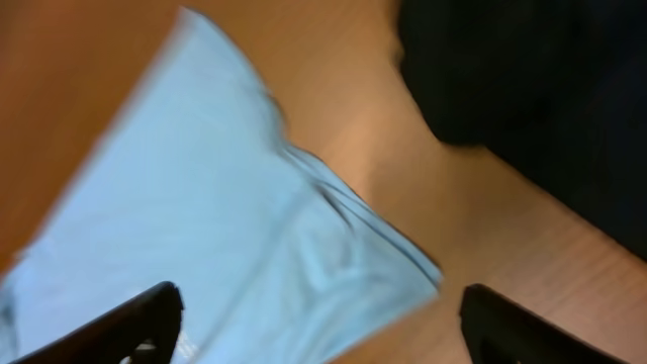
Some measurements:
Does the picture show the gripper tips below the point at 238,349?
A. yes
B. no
B
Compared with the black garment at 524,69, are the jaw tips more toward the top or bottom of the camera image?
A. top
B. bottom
B
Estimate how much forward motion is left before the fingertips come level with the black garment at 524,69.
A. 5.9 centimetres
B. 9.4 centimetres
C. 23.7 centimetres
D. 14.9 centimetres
D
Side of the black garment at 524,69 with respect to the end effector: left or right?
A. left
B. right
B
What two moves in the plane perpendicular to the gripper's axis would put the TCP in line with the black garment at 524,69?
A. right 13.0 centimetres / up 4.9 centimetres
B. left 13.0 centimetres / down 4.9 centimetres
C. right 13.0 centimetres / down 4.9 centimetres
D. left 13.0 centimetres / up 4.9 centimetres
A
